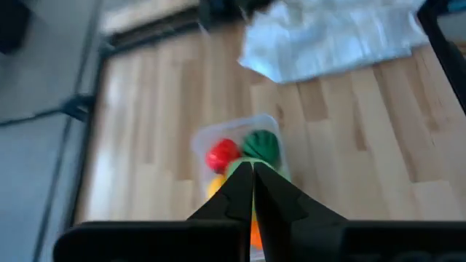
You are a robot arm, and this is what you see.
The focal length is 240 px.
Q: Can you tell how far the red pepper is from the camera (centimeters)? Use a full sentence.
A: From the lens, the red pepper is about 39.2 centimetres away.
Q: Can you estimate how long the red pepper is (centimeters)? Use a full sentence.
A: Physically, the red pepper is about 5.8 centimetres in length.
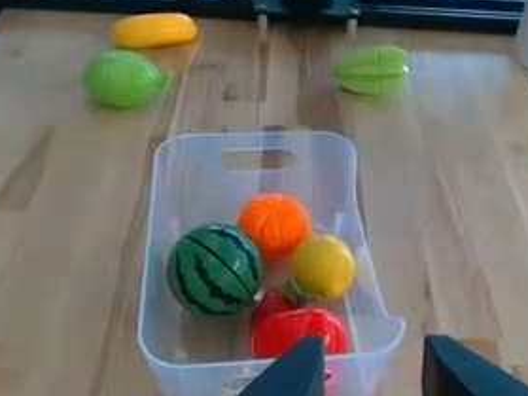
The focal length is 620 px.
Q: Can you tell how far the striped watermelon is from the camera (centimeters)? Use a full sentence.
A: From the lens, the striped watermelon is about 38.6 centimetres away.
